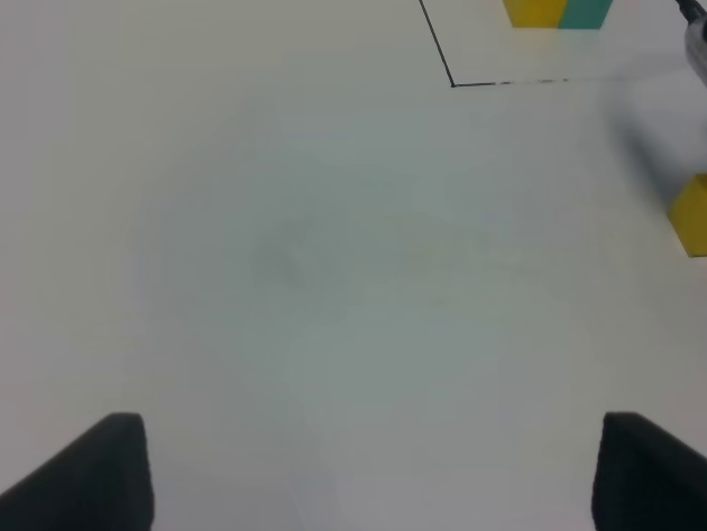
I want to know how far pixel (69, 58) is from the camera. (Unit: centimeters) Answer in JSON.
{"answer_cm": 48.7}
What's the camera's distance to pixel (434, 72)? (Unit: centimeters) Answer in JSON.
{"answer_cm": 51.7}
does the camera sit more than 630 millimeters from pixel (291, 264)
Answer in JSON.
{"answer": false}
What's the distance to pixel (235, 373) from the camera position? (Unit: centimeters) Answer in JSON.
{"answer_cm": 36.6}
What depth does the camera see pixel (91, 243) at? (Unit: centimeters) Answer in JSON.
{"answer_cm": 40.3}
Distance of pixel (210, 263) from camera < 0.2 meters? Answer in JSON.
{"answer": false}
